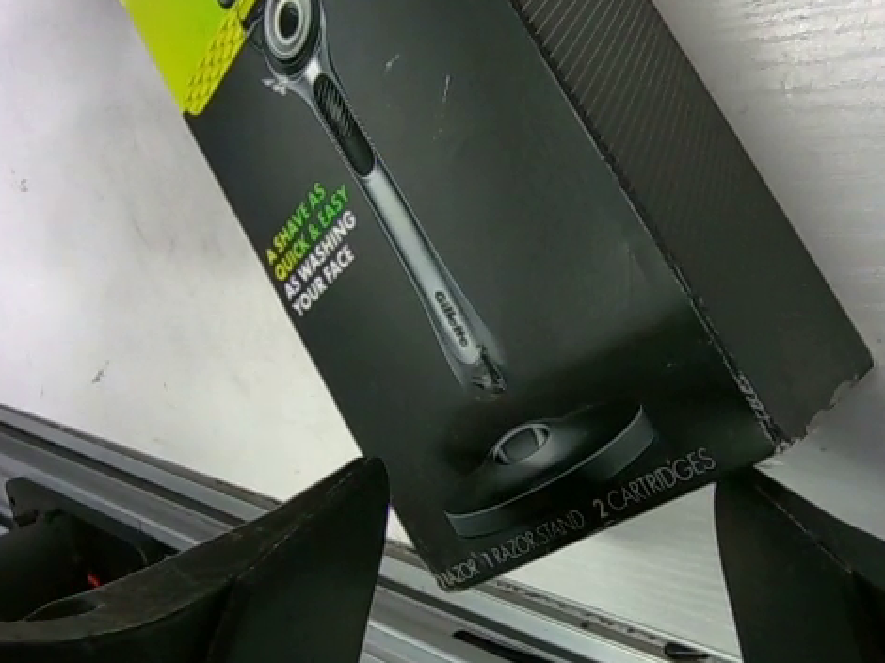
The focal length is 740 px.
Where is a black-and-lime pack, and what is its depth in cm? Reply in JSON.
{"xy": [562, 309], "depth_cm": 12.7}
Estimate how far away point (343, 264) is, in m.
0.160
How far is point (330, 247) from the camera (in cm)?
16.2
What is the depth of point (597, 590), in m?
0.216
